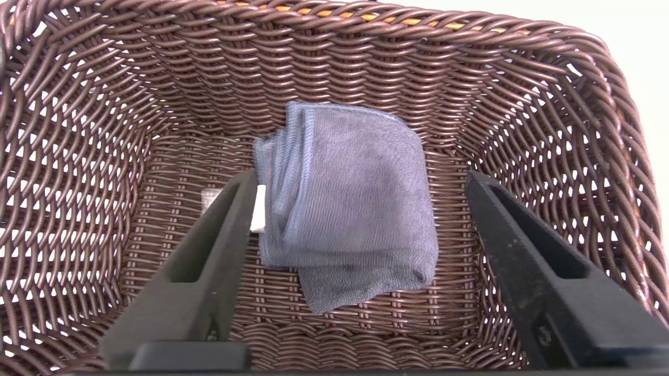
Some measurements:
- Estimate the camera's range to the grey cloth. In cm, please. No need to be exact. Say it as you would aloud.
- eighteen centimetres
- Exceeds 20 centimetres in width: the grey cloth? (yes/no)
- no
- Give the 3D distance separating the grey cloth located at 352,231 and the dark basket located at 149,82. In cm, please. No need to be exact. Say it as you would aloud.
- sixteen centimetres
